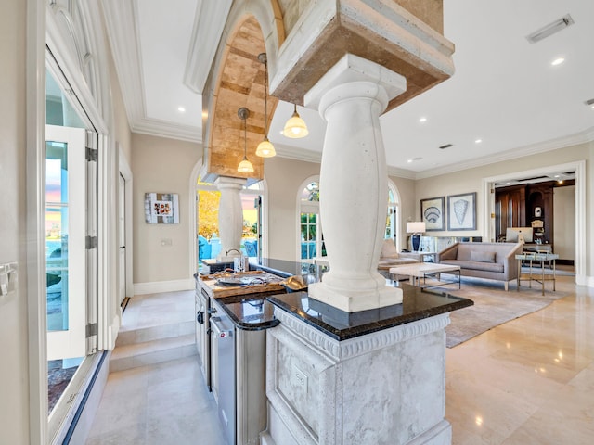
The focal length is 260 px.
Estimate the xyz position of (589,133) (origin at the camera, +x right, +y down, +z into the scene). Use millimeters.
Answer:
(5638, -1706, 4973)

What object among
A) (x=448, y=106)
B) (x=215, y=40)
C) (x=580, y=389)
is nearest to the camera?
(x=580, y=389)

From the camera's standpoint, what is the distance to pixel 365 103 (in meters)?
0.92

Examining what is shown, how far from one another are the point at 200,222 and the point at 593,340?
5676 mm

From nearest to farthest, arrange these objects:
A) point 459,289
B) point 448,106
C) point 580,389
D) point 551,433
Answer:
1. point 551,433
2. point 580,389
3. point 448,106
4. point 459,289

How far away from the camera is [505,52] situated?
2.77 metres

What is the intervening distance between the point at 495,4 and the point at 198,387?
4.03 metres

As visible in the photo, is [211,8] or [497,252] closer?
[211,8]

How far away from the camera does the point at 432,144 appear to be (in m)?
5.72

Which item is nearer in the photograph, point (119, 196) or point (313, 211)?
point (119, 196)

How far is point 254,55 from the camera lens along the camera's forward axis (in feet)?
7.58

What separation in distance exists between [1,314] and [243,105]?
261 cm

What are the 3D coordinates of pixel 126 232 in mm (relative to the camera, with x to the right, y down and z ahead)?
(-2730, 156, 4141)

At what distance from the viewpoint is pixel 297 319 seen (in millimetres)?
979

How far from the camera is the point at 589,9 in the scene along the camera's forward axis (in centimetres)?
224

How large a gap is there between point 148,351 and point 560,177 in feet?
35.3

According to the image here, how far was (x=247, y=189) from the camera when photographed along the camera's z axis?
5.41 m

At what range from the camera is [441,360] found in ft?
3.67

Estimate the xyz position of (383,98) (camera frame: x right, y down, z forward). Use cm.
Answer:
(32, -46, 96)

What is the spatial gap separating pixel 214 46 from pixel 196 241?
3.19 metres

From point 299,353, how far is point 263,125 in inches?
107

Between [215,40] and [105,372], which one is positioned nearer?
[105,372]

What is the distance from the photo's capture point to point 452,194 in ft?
24.2
